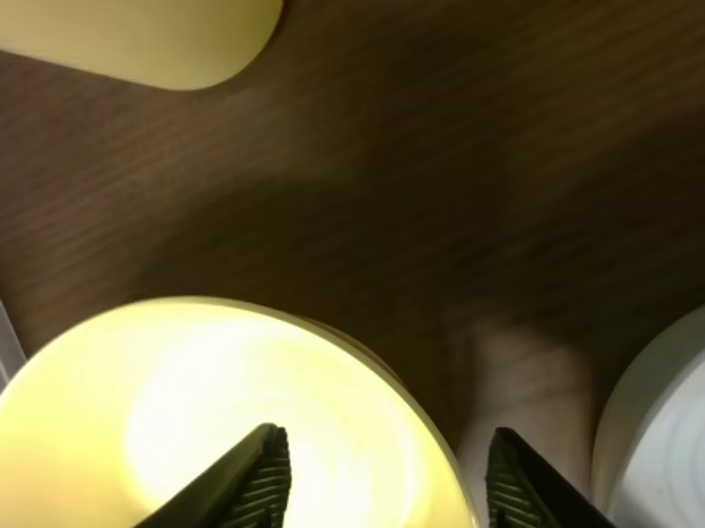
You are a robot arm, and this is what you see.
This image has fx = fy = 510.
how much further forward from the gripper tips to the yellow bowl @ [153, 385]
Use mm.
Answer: 46 millimetres
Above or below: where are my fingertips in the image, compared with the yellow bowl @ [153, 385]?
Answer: below
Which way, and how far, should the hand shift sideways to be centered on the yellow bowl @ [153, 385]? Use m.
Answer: left: 0.064 metres
